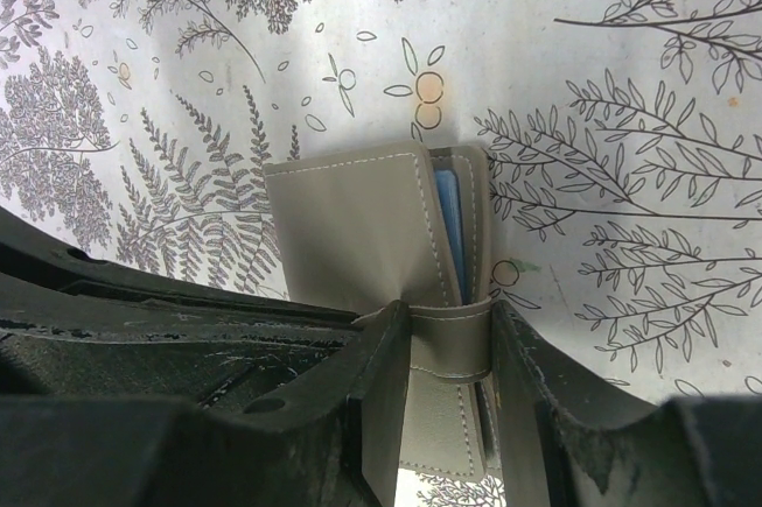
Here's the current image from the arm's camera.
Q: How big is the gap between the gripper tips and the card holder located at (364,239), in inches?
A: 1.3
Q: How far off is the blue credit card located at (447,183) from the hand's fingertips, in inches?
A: 1.5
